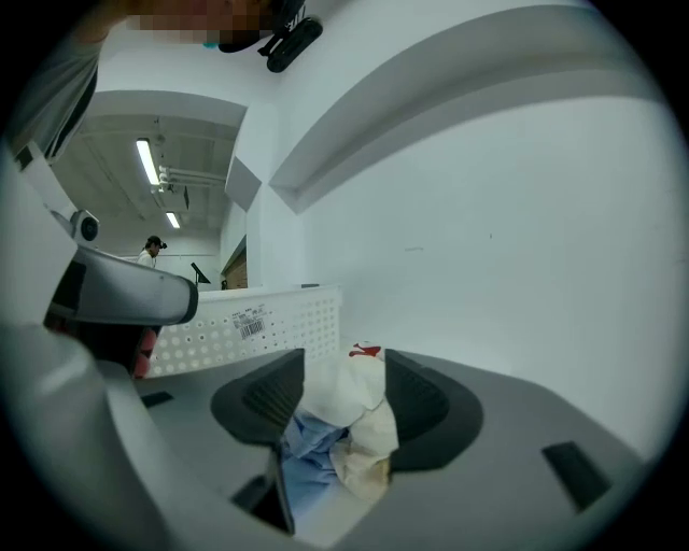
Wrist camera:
the surface at (320, 246) further from lens than the surface at (377, 338)
yes
Tell me how far into the scene the surface at (248, 353) sits, measured from the camera. Round it.
18 cm
Tell me the distance between the camera and the surface at (429, 335). Round it.
35 cm
closest to cam between the surface at (240, 258) and the surface at (312, 205)?
the surface at (312, 205)
Say the depth of the surface at (418, 183). Round it.
35 cm
Based on this photo, what's the distance between the surface at (429, 335) and the surface at (377, 338)? Round it.
16 cm
